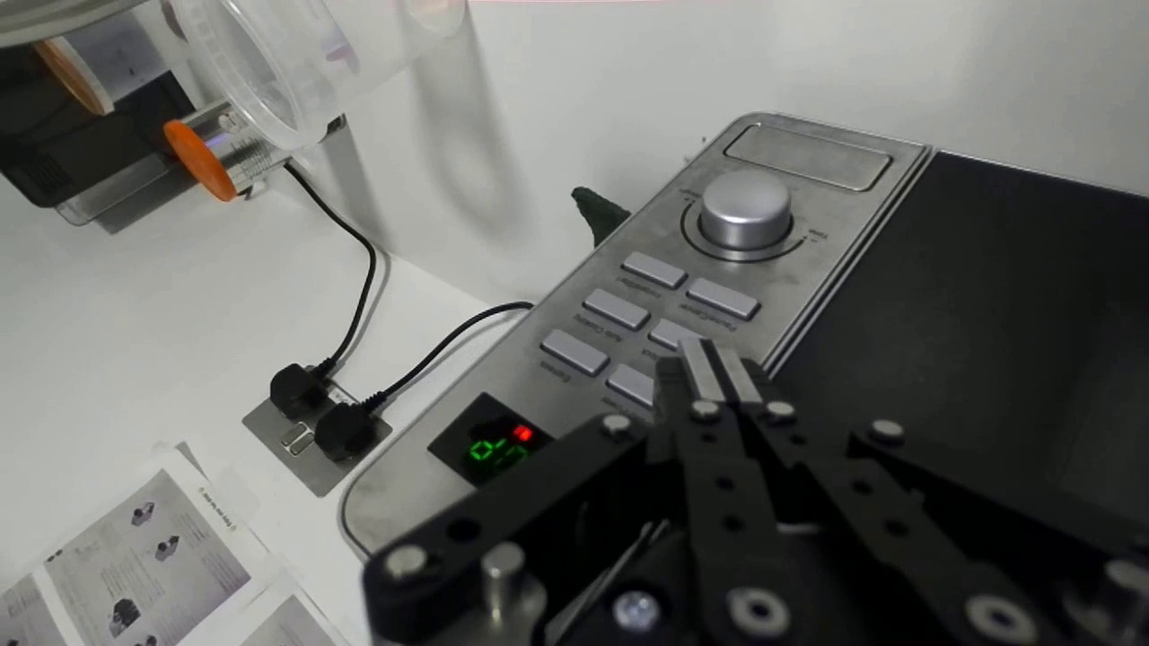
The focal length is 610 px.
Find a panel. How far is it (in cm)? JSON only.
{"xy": [804, 144], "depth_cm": 24.9}
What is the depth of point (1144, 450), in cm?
14.6
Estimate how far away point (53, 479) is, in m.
0.61
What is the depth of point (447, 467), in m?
0.17
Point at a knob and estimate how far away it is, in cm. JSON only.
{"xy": [745, 212], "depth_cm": 21.0}
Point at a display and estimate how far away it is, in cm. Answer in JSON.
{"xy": [485, 443], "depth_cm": 17.7}
